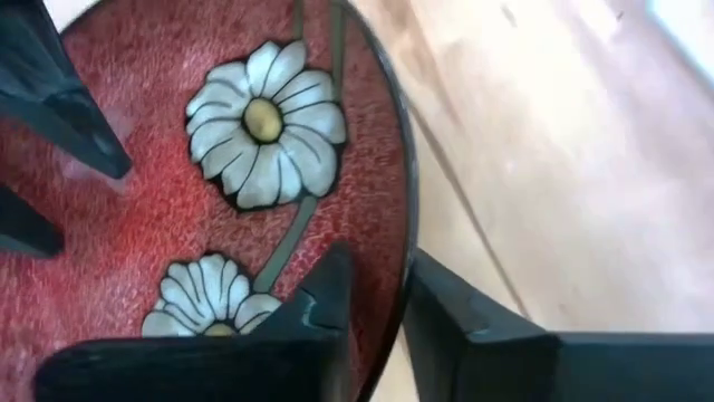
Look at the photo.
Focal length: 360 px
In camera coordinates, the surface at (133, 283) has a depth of 13 centimetres.
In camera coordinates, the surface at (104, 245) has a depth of 14 centimetres.
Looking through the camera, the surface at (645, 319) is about 11 centimetres away.
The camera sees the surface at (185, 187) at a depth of 14 centimetres.
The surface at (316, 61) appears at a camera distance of 12 centimetres.
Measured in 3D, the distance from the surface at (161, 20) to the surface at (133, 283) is 10 centimetres.
